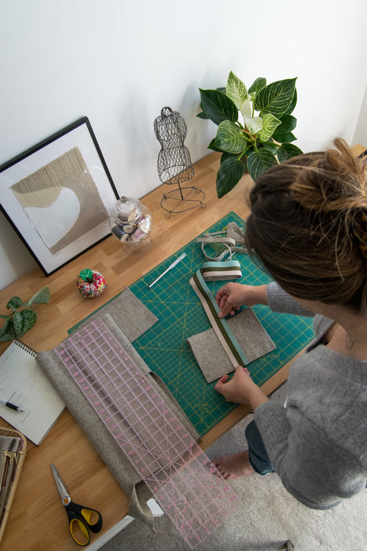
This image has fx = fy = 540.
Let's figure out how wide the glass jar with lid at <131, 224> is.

Probably around 0.5 ft.

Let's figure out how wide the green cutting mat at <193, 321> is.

Probably around 1.8 ft.

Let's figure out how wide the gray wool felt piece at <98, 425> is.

Probably around 0.9 ft.

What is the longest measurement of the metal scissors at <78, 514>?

Estimated 0.8 ft.

